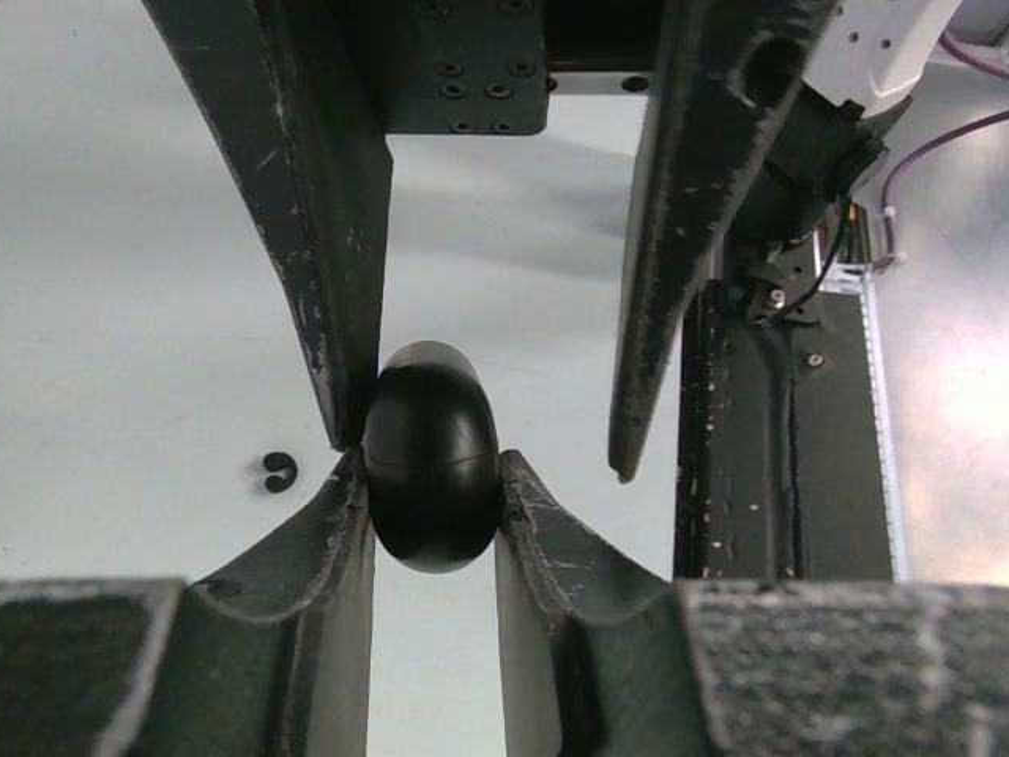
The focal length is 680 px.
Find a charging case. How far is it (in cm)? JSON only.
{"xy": [428, 450], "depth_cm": 11.5}
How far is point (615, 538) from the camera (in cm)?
44.0
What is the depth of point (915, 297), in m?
0.533
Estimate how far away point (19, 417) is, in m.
0.471
